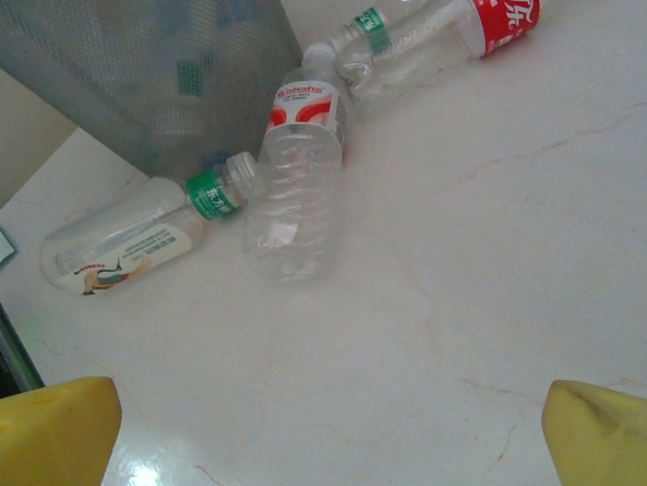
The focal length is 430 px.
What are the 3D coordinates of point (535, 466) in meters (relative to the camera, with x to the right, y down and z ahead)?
(0.110, 0.116, 0.218)

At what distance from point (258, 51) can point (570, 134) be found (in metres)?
0.247

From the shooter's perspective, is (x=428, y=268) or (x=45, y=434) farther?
(x=428, y=268)

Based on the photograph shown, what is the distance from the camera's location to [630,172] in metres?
0.273

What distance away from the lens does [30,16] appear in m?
0.255

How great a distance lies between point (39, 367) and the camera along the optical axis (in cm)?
40.3

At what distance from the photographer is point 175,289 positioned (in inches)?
15.00

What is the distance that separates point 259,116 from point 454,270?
0.704 feet

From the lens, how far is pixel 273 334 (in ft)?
1.045

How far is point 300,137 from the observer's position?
335mm

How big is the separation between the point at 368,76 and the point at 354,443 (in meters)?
0.276

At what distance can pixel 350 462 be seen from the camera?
10.01 inches

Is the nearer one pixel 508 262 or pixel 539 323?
pixel 539 323

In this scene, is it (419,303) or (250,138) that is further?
(250,138)

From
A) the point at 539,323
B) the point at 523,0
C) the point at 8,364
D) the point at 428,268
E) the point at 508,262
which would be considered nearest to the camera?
the point at 539,323

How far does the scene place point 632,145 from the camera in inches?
11.05

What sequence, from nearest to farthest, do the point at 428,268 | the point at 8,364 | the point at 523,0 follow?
the point at 428,268 → the point at 523,0 → the point at 8,364

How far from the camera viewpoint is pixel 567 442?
85 mm

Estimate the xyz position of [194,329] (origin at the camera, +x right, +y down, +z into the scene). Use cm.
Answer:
(-10.6, 7.1, 35.1)

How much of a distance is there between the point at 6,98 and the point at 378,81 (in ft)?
1.801

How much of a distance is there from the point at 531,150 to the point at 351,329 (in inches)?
7.20

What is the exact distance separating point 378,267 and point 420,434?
0.378 feet

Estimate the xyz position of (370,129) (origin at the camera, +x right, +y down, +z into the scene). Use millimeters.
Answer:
(42, -101, 382)
